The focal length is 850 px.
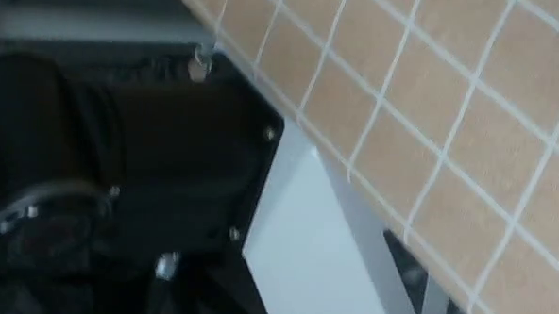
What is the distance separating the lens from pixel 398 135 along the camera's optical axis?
16.11 inches

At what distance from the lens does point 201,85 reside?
19.26 inches

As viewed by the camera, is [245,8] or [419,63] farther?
[245,8]

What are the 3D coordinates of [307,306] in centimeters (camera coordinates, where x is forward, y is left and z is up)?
(54.1, -1.8, -9.5)

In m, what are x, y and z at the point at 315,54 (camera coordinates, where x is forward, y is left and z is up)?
(0.460, -0.019, 0.055)

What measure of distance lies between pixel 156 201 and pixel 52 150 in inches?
2.26

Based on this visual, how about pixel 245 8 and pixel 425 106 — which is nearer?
pixel 425 106

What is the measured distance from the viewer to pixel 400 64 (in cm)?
40.6

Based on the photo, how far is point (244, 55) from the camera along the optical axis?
0.52 metres

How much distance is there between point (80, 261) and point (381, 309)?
0.17 metres

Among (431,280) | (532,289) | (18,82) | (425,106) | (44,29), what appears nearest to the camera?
(532,289)

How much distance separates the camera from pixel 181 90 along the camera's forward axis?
475 mm

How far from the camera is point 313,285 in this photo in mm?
528

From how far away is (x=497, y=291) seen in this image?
1.191 ft

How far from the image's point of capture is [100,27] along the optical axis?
1.28m

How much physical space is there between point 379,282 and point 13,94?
0.22m

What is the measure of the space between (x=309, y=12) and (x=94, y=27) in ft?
2.85

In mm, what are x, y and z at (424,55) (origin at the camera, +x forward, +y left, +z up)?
(393, -67, 48)

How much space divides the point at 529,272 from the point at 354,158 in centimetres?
12.1

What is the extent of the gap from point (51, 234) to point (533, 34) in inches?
9.82

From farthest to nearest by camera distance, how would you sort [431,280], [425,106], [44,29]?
[44,29] → [431,280] → [425,106]

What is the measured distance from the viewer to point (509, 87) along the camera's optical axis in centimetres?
35.1

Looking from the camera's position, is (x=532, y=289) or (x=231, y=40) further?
(x=231, y=40)
